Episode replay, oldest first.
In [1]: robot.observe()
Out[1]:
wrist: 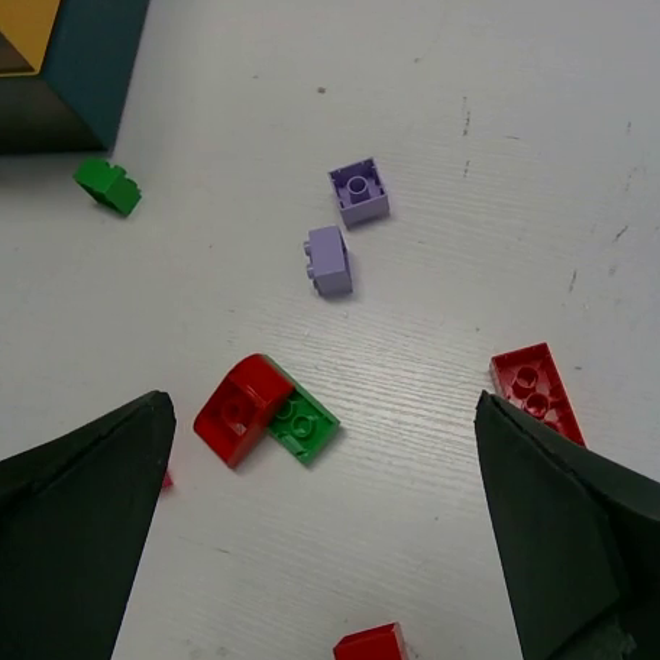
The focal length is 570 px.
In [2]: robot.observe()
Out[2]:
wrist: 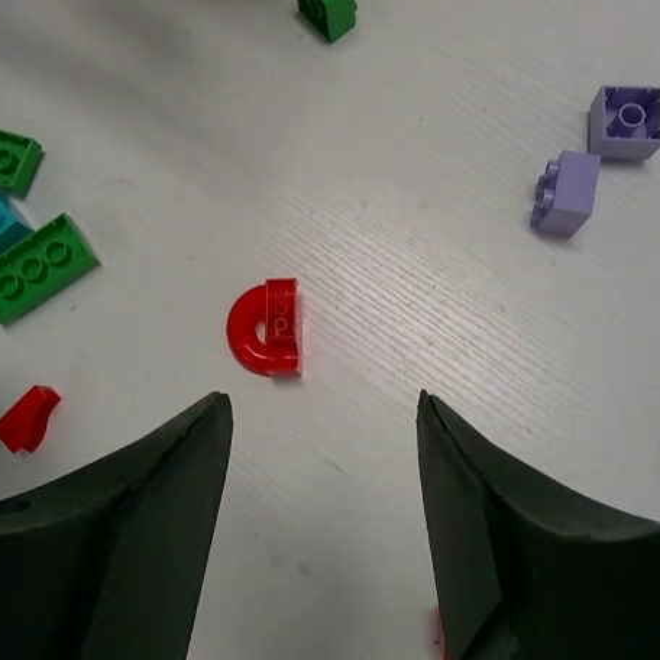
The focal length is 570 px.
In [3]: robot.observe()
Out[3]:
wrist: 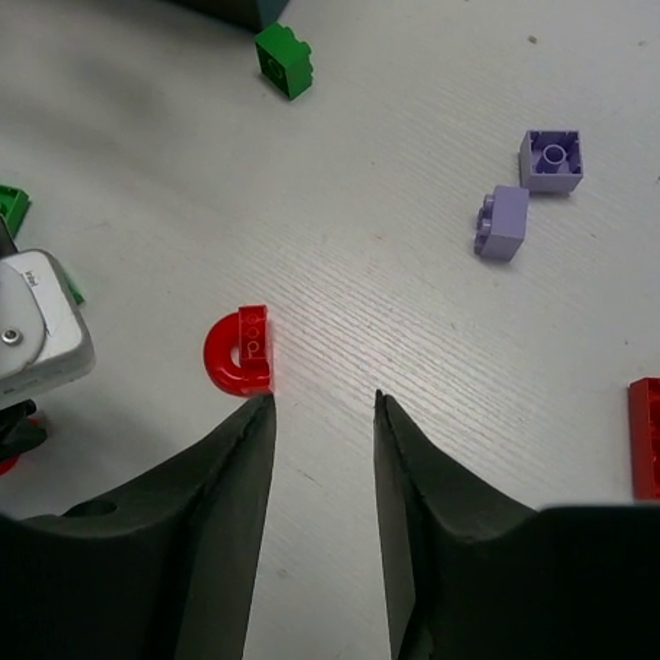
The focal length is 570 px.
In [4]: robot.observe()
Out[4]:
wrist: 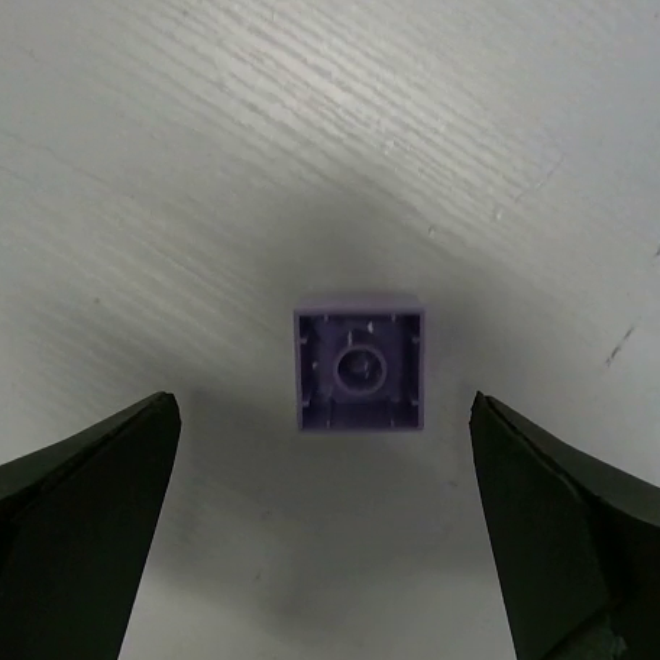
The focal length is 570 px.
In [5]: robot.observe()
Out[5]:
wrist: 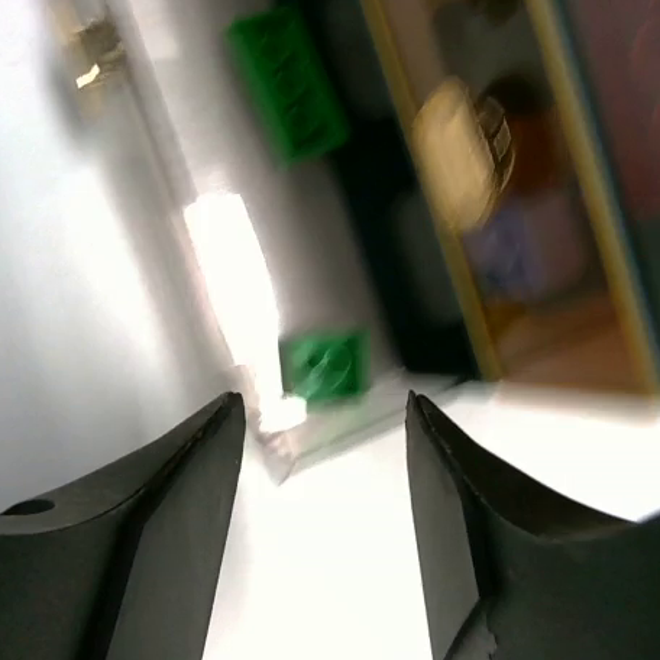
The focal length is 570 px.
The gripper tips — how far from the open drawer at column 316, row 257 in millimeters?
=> 138mm.
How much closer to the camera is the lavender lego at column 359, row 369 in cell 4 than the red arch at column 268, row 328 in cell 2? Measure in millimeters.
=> 149mm.
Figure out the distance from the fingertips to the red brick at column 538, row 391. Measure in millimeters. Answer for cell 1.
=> 200mm.
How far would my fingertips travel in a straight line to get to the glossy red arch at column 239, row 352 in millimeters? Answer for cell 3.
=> 178mm.
